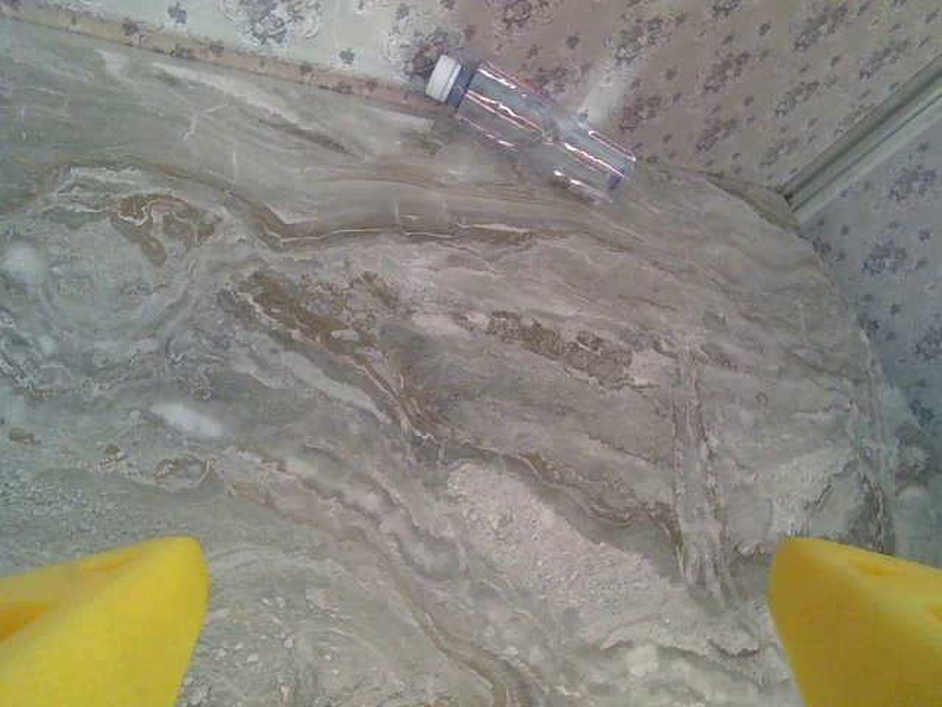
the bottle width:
2.1in.
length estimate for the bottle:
7.0in.
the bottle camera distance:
18.4in.
